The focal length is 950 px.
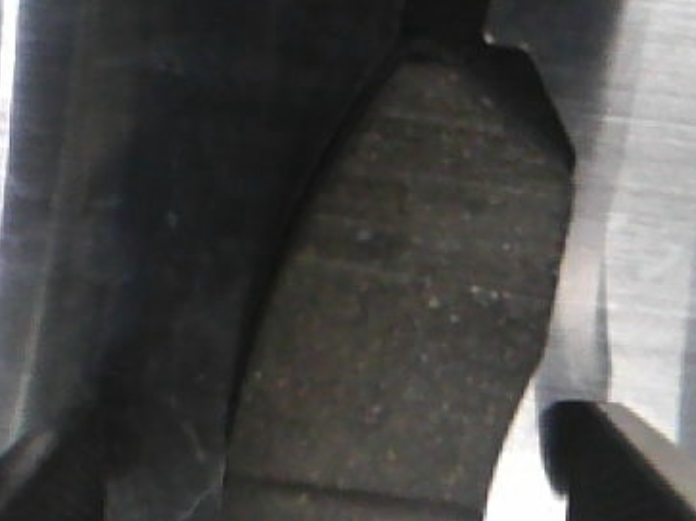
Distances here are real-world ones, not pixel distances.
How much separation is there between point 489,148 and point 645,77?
0.02 metres

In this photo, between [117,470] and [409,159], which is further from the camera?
[117,470]

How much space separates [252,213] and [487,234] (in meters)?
0.03

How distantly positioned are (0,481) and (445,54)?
0.07 meters

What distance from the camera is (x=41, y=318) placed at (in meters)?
0.12

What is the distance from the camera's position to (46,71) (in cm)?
11.3

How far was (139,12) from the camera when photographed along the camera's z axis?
4.37 inches

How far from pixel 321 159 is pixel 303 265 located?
13 millimetres

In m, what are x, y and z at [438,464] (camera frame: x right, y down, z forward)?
(0.011, 0.025, 0.117)

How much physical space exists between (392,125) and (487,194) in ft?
0.04

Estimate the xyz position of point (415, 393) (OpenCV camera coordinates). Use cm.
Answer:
(0.8, 1.6, 11.5)

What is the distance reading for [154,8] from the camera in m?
0.11

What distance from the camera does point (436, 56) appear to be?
10.6 cm

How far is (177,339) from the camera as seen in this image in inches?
4.90

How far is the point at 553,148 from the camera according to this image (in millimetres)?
108

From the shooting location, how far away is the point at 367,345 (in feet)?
0.37

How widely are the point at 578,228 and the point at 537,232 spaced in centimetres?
1.0

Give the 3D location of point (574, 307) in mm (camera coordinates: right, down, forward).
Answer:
(29, 6, 121)

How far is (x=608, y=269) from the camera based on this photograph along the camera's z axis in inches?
4.69
